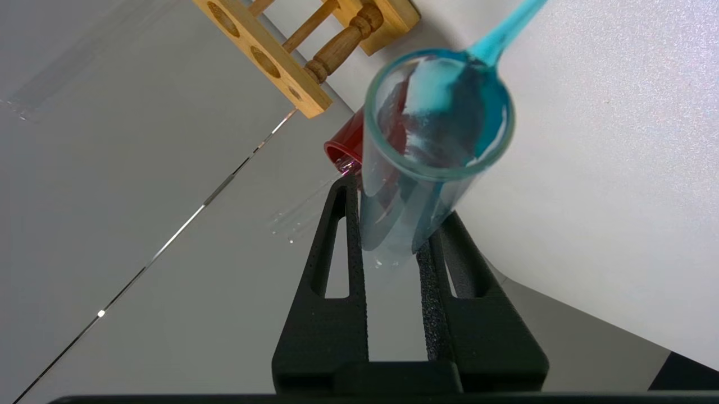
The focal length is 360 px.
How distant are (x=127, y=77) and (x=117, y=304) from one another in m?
0.238

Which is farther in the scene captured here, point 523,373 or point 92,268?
point 92,268

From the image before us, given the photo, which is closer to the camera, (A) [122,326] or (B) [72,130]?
(B) [72,130]

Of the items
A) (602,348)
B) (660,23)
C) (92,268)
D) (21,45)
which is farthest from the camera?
(602,348)

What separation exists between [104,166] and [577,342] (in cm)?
77.8

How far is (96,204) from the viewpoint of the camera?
0.364m

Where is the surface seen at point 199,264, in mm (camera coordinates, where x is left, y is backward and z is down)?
(177, -408, 73)

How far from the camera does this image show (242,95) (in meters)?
0.398

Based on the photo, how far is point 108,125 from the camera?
35.7 centimetres

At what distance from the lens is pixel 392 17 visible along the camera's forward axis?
219 mm

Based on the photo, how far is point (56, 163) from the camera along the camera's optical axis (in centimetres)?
34.7

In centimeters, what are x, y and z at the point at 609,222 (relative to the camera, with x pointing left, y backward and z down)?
(-18.0, -25.5, 1.6)

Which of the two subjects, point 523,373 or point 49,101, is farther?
point 49,101

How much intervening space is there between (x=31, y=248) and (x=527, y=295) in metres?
0.658

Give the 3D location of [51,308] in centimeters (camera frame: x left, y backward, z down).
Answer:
(30.9, -36.4, 11.1)

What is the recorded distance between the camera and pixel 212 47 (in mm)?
381

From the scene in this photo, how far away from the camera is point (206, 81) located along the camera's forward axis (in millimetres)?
383

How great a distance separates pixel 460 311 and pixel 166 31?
406mm

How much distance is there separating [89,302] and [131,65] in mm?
248

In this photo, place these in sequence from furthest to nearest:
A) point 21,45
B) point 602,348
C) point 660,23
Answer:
point 602,348
point 21,45
point 660,23

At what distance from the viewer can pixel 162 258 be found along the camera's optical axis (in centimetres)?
39.4

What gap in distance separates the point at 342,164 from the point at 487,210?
7.83 inches

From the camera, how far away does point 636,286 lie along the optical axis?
11.82 inches
